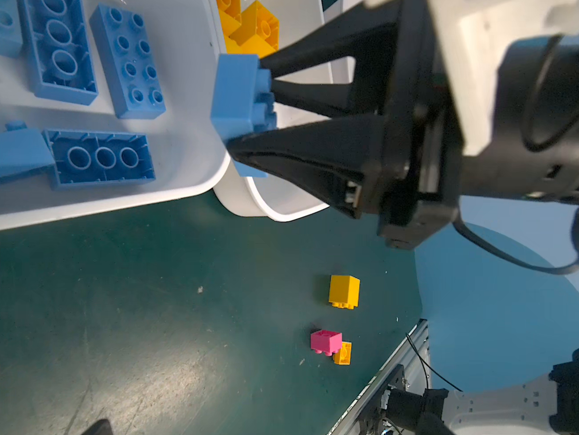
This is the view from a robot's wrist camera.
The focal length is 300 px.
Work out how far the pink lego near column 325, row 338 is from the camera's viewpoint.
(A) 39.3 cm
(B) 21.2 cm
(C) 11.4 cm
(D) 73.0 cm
(A) 39.3 cm
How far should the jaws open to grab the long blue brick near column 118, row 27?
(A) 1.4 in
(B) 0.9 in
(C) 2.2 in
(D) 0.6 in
(A) 1.4 in
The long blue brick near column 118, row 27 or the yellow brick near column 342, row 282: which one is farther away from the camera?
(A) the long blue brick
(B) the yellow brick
(B) the yellow brick
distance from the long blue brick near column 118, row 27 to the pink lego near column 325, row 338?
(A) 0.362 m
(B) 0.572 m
(A) 0.362 m
